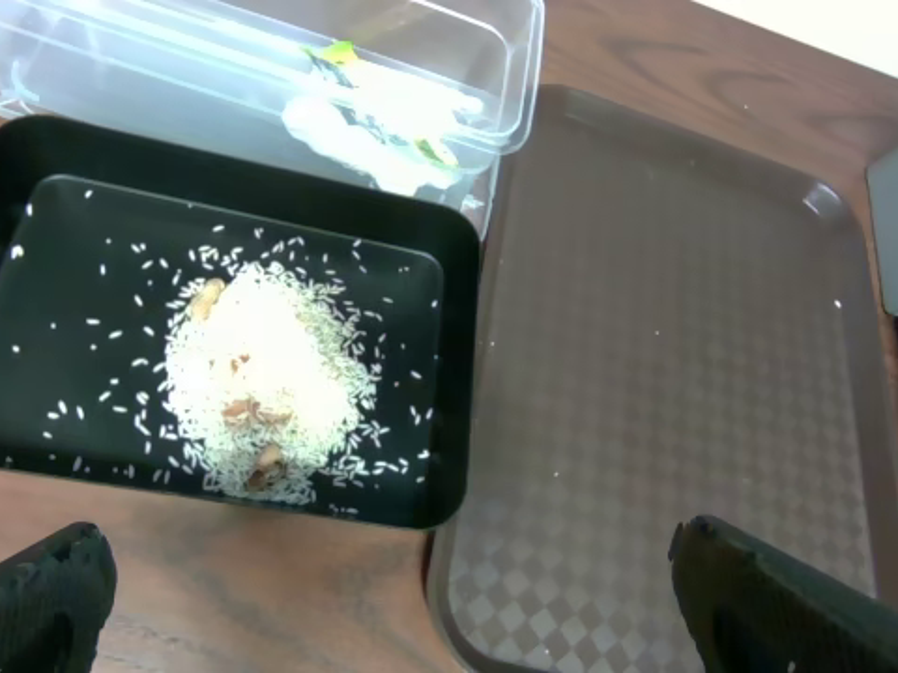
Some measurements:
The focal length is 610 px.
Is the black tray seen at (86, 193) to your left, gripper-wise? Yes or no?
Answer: yes
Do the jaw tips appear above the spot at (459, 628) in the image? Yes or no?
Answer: Yes.
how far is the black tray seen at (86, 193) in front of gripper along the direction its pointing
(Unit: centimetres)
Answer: The black tray seen at (86, 193): 28.5 centimetres.
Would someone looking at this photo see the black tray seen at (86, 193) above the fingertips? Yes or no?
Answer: Yes.
